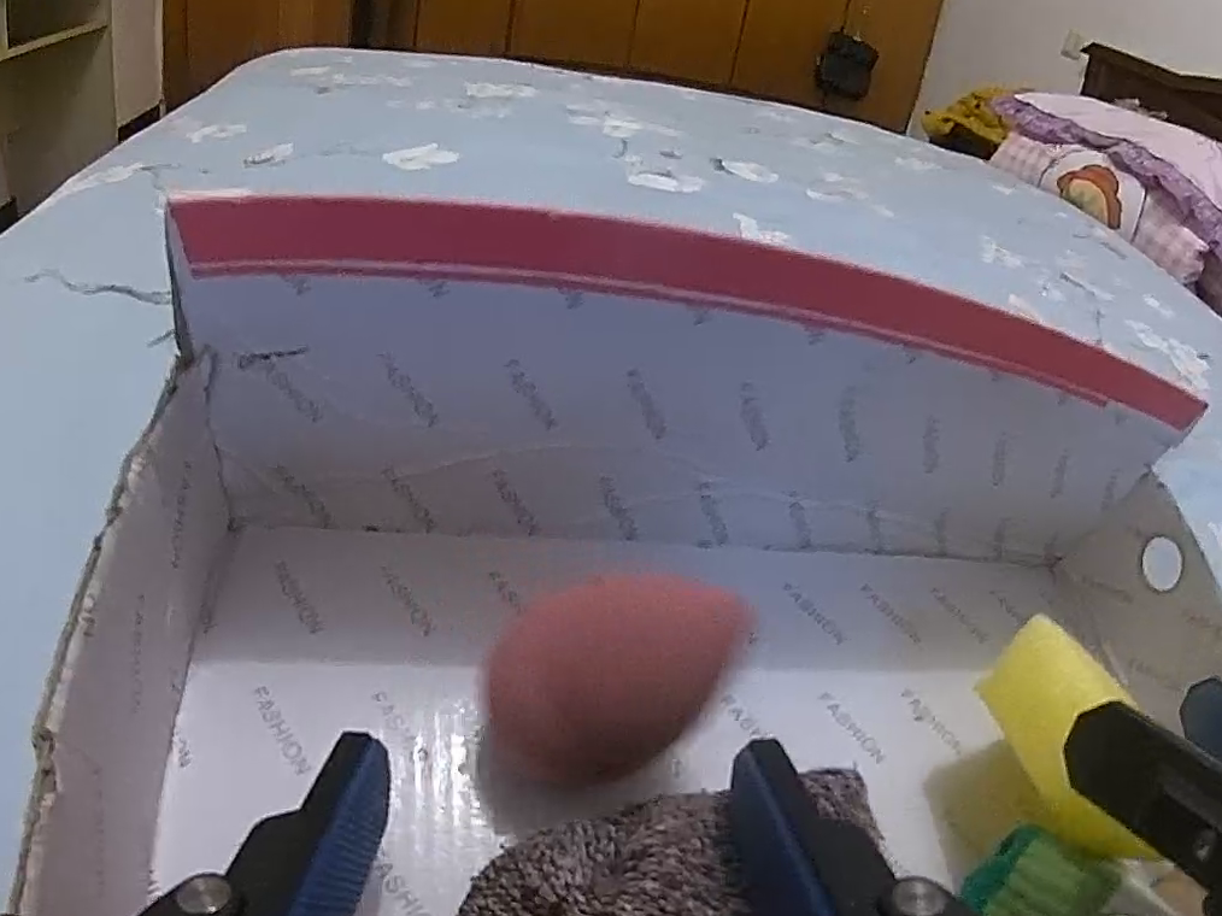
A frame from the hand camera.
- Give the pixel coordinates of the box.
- <683, 411>
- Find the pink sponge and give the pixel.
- <605, 679>
